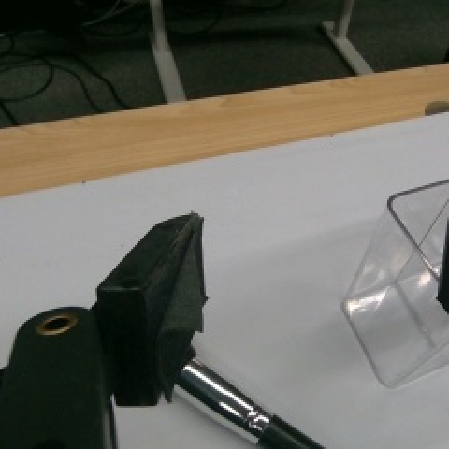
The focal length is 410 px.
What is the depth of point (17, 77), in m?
1.379
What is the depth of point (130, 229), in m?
0.274
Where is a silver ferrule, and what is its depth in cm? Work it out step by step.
Location: (208, 391)
Edge pixels: (213, 415), (233, 386)
Span in pixels = sqrt((233 - 213)^2 + (415 - 386)^2) = 35 px
Physical span: about 1.7 cm
Depth = focal length * physical span / span in pixels = 410 * 1.7 / 35 = 19.9 cm
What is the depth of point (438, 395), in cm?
23.0
